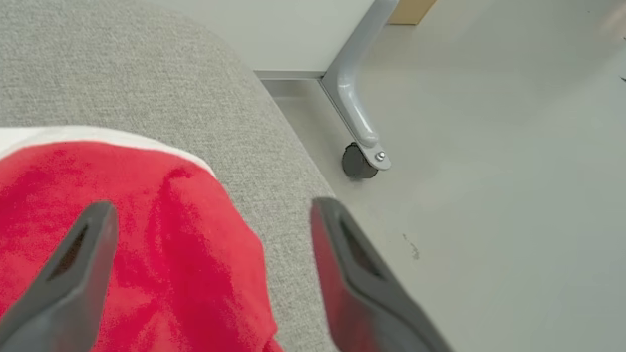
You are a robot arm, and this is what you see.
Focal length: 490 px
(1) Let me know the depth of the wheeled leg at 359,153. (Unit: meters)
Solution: around 0.865 meters
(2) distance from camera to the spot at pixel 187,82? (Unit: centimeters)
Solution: around 26.0 centimeters
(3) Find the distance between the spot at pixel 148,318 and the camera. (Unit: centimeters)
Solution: around 12.5 centimeters
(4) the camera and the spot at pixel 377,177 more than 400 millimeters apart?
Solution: yes
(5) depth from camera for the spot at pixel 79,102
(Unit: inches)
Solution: around 8.1 inches
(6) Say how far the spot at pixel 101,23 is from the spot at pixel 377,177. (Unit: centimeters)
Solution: around 66.4 centimeters
